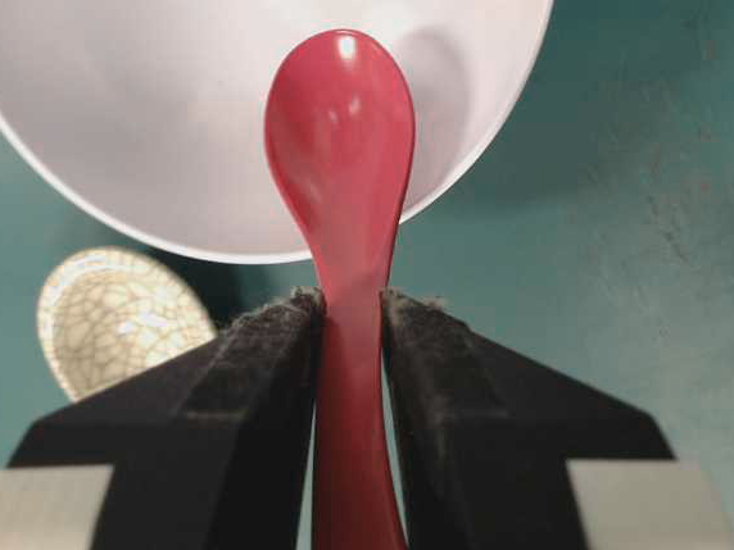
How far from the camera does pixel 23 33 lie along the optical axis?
220 millimetres

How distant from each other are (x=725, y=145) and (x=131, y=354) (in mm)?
212

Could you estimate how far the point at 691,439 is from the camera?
0.292 m

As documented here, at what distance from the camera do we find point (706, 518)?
0.070 m

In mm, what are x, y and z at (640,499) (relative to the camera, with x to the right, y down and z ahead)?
(24, 19, 72)

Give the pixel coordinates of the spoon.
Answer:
(343, 150)

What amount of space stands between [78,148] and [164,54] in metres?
0.044

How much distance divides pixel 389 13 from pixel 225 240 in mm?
83

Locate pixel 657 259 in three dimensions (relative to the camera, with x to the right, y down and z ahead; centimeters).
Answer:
(9.4, -0.5, 27.0)

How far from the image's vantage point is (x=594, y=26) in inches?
9.76

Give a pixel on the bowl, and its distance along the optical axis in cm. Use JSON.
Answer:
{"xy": [155, 112], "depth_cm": 24.2}

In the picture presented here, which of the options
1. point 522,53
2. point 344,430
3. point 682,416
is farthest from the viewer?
point 682,416

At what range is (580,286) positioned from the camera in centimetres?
27.8

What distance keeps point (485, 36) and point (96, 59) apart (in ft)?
0.357

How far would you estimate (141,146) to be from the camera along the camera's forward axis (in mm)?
235

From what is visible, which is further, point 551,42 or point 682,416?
point 682,416

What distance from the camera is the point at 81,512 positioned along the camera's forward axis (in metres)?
0.069

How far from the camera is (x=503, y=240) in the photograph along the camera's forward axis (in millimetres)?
276

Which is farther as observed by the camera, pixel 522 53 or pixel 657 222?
pixel 657 222
